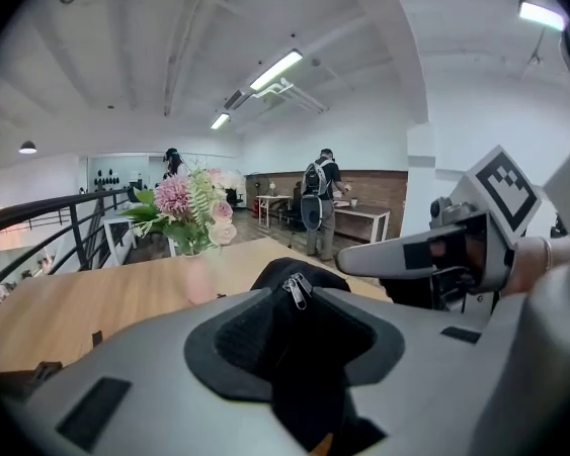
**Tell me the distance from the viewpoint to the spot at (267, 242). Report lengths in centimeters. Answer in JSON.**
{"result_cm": 76.1}

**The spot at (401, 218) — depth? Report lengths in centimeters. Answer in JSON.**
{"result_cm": 217.5}

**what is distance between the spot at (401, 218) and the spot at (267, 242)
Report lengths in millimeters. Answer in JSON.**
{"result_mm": 2486}

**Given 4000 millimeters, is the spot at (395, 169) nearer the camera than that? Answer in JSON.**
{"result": true}

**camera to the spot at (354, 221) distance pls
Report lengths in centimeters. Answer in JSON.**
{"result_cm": 283.7}

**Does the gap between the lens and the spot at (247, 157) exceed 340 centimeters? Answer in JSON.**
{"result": true}

